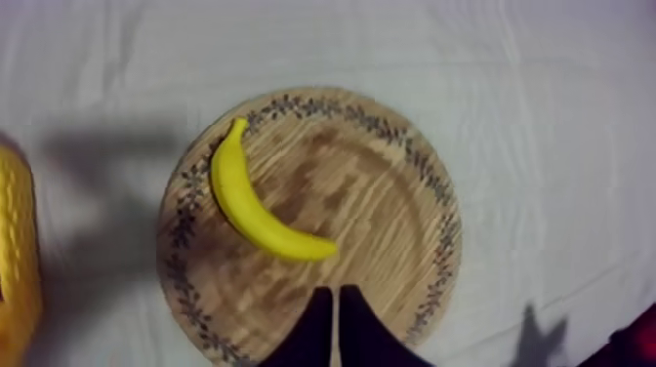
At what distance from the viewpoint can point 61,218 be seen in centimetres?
29.9

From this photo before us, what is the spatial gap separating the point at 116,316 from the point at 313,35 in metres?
0.348

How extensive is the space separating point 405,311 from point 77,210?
0.349m

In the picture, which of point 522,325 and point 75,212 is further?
point 522,325

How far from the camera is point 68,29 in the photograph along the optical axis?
1.017 feet

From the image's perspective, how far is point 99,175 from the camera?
31.1 cm

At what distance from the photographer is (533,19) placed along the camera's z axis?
0.460m

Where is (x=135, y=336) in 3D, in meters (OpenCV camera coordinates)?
(-0.187, 0.145, 0.311)

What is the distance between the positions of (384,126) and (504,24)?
0.827ft

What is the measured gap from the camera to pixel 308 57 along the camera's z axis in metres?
0.371

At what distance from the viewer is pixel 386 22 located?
1.325ft

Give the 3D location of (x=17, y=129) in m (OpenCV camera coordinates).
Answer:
(-0.323, -0.060, 0.291)

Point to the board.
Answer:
(371, 195)

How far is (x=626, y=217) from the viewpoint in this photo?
0.493 metres

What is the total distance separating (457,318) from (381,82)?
0.287 m

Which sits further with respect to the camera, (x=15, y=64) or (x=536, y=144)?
(x=536, y=144)

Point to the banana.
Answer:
(249, 210)

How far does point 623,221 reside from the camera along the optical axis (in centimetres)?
49.1
